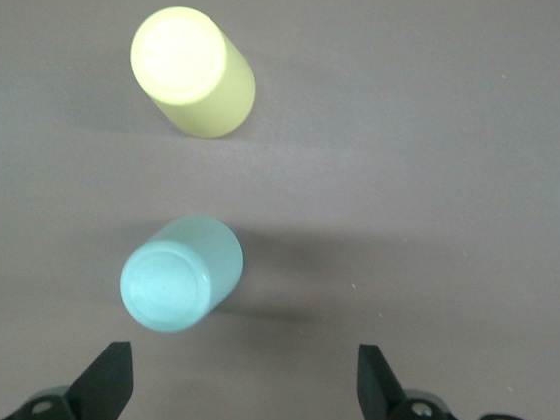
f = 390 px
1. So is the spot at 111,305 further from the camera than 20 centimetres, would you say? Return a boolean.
True
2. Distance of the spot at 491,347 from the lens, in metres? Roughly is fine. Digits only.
0.31
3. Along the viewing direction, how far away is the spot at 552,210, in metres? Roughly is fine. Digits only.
0.30
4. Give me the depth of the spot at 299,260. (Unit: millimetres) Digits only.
307
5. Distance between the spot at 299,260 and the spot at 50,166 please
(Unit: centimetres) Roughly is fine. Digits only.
22
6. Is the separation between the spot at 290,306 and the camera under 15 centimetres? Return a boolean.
False
